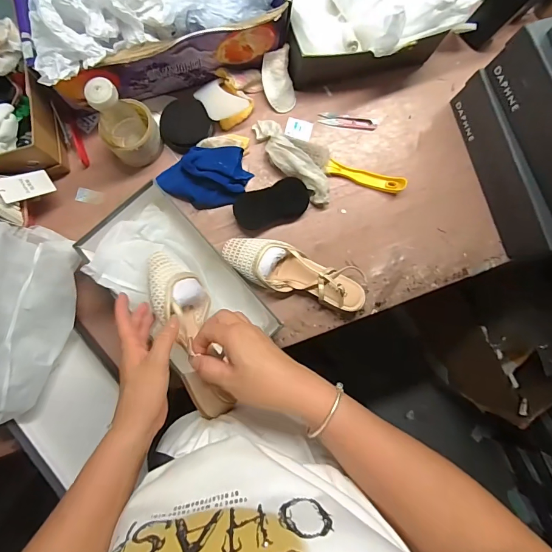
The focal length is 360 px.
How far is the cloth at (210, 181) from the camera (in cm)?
62.3
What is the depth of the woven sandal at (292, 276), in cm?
58.8
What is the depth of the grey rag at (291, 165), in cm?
62.6
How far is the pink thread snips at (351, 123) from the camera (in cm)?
66.1
